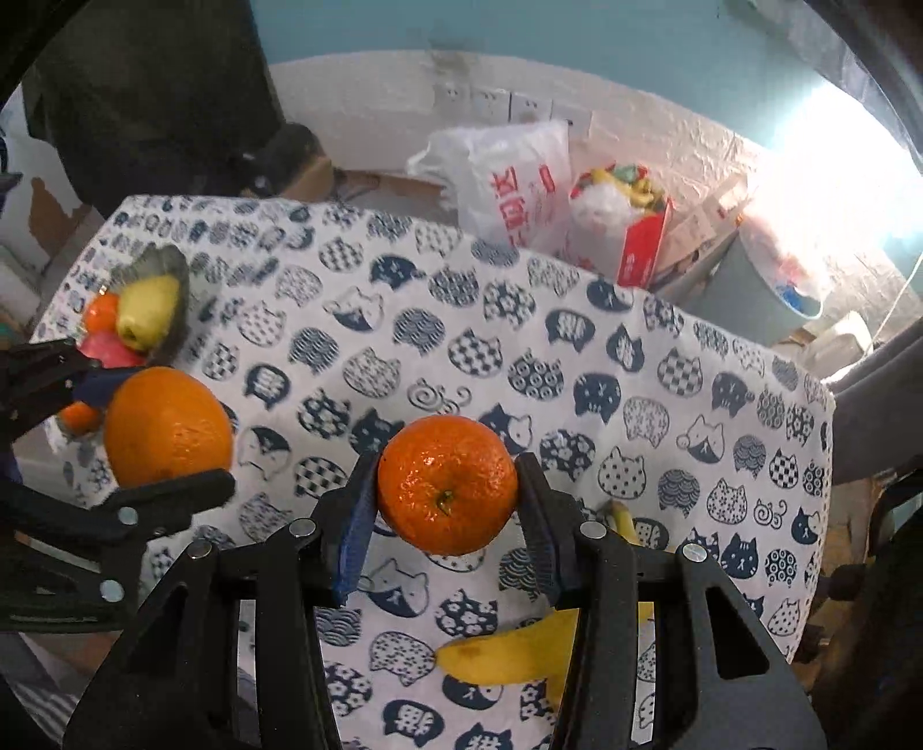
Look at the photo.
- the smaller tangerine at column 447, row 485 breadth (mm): 41
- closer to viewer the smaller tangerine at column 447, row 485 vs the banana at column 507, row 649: smaller tangerine
